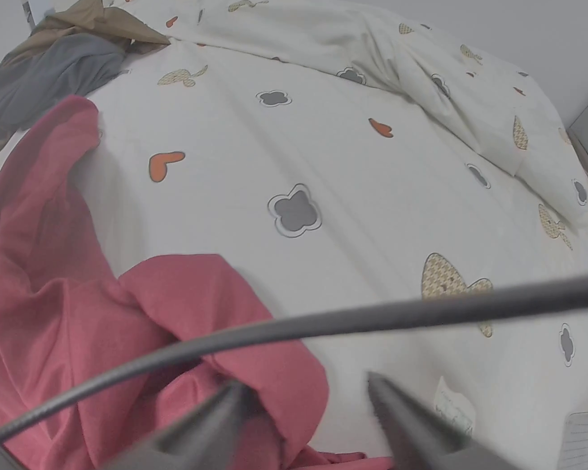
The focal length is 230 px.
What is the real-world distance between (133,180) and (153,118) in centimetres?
10.8

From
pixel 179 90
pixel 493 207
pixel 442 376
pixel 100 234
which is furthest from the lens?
pixel 179 90

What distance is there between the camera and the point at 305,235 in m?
0.181

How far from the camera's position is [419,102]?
0.306 m

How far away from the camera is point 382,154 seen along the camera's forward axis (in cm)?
23.9

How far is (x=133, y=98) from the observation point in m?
0.287

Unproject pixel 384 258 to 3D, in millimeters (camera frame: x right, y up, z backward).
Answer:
(72, -17, -176)

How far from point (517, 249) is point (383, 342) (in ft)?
0.676

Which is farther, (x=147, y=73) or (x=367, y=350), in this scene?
(x=147, y=73)

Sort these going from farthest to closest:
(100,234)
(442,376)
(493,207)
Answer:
(493,207)
(100,234)
(442,376)

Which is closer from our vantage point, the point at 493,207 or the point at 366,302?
the point at 366,302

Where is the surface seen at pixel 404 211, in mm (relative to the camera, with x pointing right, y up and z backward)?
(101, 23, -201)

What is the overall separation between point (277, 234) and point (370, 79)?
0.327 metres

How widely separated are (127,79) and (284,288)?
464 millimetres

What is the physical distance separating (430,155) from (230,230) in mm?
243

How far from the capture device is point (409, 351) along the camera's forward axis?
0.139m

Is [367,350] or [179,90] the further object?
[179,90]

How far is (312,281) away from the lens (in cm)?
16.2

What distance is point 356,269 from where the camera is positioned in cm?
16.9

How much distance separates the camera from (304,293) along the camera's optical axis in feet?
0.514

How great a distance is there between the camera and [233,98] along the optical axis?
0.279 meters

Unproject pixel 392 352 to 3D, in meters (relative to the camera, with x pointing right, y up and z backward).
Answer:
(0.067, -0.079, -0.138)

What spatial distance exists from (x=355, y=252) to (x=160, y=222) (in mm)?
160
